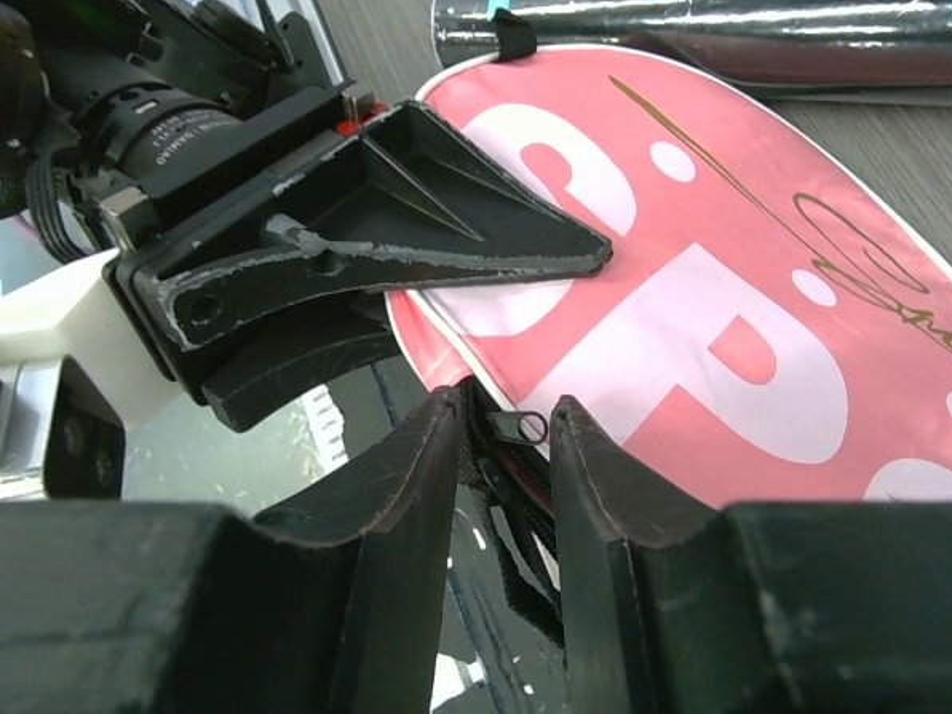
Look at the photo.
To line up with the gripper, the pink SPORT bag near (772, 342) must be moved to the left in this image.
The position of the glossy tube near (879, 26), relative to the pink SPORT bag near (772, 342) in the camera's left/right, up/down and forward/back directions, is 75mm to the right, 131mm up and 70mm forward.
